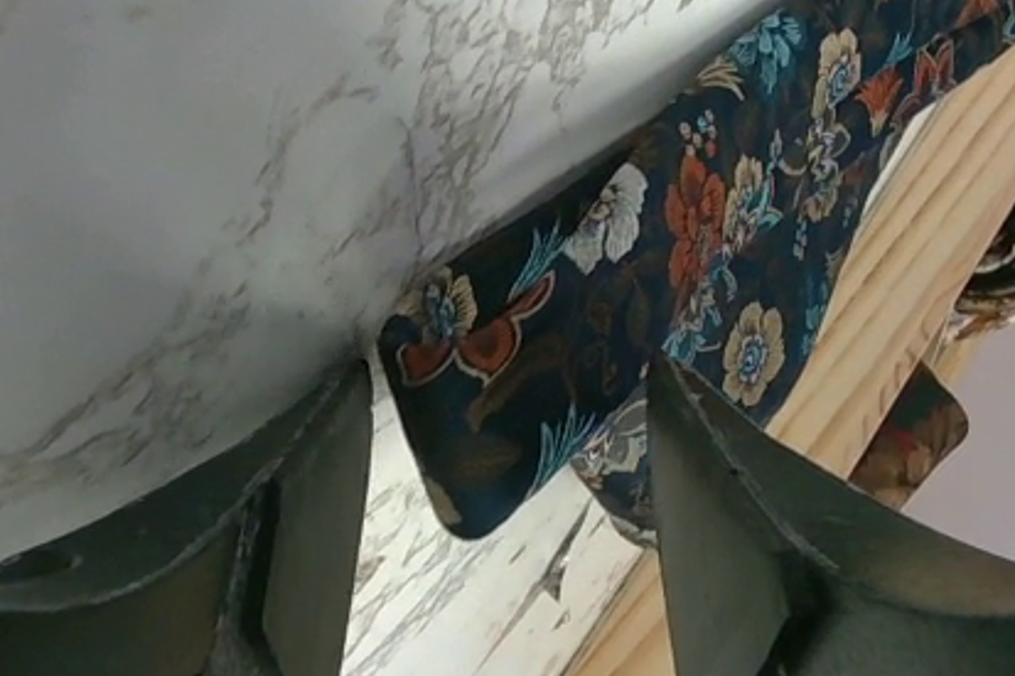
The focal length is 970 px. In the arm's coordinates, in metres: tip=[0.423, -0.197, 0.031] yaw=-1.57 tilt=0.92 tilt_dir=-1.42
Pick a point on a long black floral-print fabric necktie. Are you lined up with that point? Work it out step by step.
Long black floral-print fabric necktie: at (701, 242)
Spot straight below the gripper: (505, 384)
Error right in the picture ≈ 0.049 m
Error up in the picture ≈ -0.001 m
Picture right, in the arm's axes = (cos(yaw), sin(yaw)) = (cos(-1.57), sin(-1.57)) = (0.001, -1.000)
Picture up, in the arm's axes = (-sin(yaw), cos(yaw)) = (1.000, 0.001)
Move = error right × picture right + error up × picture up = 0.049 × (0.001, -1.000) + (-0.001) × (1.000, 0.001) = (-0.001, -0.049) m
Goal = tip + move = (0.423, -0.197) + (-0.001, -0.049) = (0.422, -0.246) m
Length of the move = √((-0.001)² + (-0.049)²) = 0.049 m
Lined up (within 0.02 m)? 0.049 ≥ 0.02, so no
